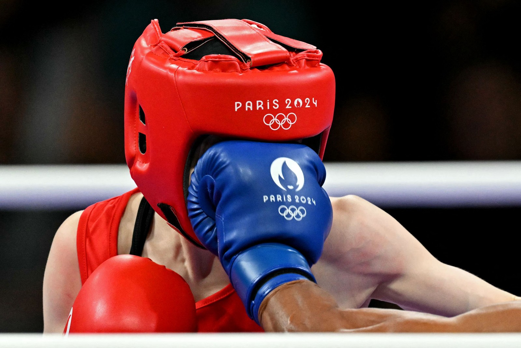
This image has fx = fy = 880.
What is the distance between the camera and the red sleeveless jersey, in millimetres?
1148 millimeters or so.
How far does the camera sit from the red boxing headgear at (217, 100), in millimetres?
Somewhere near 946 millimeters.
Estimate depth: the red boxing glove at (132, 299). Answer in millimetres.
It's roughly 958 millimeters from the lens.
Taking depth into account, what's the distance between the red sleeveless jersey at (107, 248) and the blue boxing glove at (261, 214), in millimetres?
Close to 349 millimeters.
